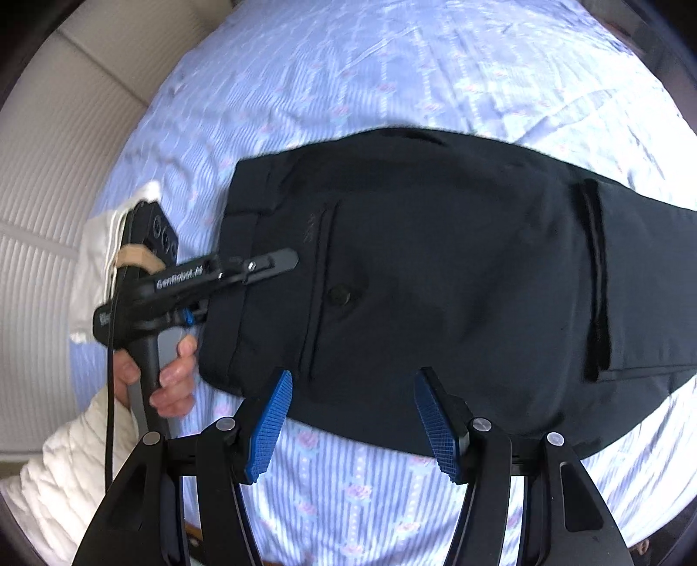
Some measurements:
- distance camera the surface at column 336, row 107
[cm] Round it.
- 27 cm.
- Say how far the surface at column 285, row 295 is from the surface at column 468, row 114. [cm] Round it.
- 27 cm.
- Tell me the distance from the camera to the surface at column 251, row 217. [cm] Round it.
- 23 cm.
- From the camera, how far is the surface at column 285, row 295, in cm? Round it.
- 21 cm.
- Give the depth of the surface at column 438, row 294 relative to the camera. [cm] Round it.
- 19 cm.
